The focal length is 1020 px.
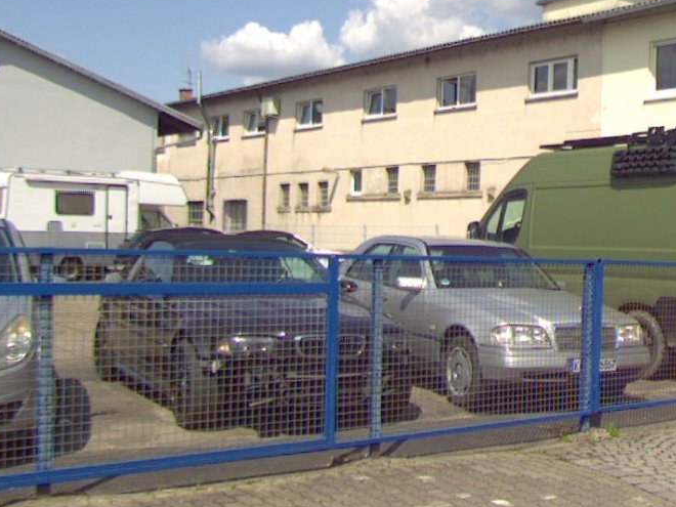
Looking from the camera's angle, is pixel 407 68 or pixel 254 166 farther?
pixel 254 166

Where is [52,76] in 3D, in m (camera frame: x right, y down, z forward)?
(-8.99, -5.47, 34.40)

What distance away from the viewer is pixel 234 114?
43712mm

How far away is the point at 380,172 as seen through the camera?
34.5m

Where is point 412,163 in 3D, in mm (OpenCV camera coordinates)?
(2479, -2817, 33034)

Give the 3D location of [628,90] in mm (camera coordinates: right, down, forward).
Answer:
(7434, -4009, 25233)

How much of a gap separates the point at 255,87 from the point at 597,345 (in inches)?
1357

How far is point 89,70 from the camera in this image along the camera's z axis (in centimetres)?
3459

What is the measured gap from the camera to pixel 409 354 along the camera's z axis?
7.88m

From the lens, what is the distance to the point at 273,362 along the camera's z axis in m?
5.89

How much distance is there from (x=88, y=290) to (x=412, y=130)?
2822 centimetres

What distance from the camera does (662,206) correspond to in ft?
33.6

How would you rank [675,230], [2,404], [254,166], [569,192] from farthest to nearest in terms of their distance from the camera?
[254,166], [569,192], [675,230], [2,404]

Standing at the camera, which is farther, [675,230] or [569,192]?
[569,192]

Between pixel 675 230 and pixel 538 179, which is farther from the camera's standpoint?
pixel 538 179

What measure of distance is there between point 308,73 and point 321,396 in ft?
102

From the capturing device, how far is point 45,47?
33.9 meters

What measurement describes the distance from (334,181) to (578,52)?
12.4 meters

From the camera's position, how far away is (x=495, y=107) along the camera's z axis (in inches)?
1166

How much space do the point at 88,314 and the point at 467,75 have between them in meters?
30.1

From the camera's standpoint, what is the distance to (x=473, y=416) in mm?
7891

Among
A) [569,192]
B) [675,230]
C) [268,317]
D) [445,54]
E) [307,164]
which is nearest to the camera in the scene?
[268,317]

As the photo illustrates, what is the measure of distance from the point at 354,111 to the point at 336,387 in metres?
30.3
